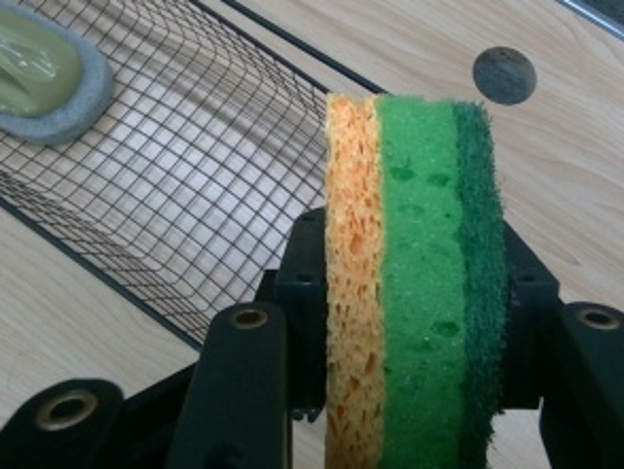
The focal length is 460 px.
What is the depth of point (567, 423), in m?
0.07
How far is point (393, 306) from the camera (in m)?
0.07
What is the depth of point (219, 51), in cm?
33.5
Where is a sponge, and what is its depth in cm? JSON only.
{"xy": [417, 310], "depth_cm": 7.0}
